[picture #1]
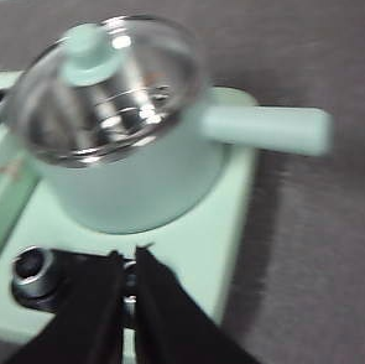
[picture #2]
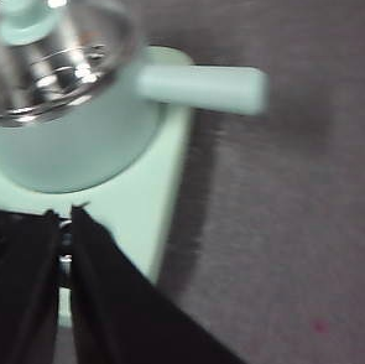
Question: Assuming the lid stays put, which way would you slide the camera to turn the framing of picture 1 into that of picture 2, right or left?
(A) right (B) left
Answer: A

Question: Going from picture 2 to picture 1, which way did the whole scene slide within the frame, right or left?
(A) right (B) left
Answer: A

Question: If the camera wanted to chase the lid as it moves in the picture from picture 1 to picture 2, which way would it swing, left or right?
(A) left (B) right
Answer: A

